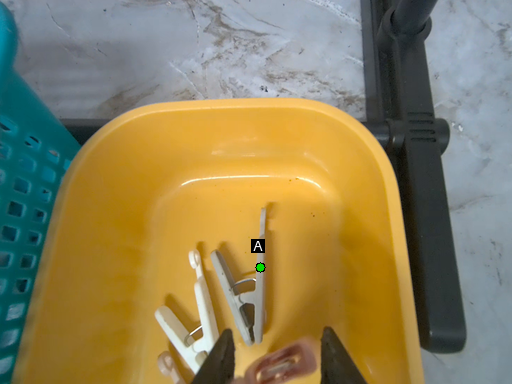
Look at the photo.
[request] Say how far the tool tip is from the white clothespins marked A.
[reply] 5.8 centimetres
